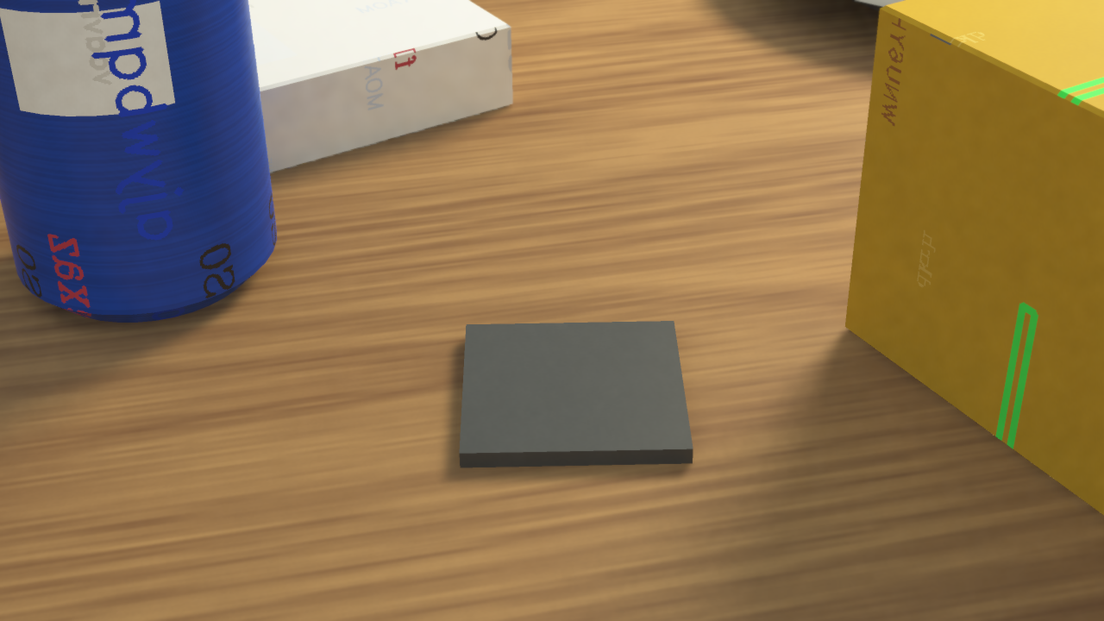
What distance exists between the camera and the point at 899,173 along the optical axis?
32.8 cm

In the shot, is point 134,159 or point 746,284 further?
point 746,284

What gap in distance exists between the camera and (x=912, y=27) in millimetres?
312

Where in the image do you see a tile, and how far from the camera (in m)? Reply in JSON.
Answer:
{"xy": [573, 395], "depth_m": 0.334}

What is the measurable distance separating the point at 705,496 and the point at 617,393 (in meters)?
0.034

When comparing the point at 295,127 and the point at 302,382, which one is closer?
the point at 302,382

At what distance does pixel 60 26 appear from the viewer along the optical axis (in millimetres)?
320

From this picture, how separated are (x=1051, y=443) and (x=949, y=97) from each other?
71 millimetres

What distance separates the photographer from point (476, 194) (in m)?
0.417

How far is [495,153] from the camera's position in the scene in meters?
0.437

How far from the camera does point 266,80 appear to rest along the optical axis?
1.371 ft

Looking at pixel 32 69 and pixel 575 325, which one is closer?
pixel 32 69

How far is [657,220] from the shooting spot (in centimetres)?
40.5

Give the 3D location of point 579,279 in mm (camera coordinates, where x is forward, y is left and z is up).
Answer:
(381, -7, 8)

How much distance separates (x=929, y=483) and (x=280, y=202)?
7.45 inches

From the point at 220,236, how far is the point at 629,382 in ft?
0.329

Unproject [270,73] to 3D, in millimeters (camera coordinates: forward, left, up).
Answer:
(422, 76, 64)

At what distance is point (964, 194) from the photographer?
0.313 m
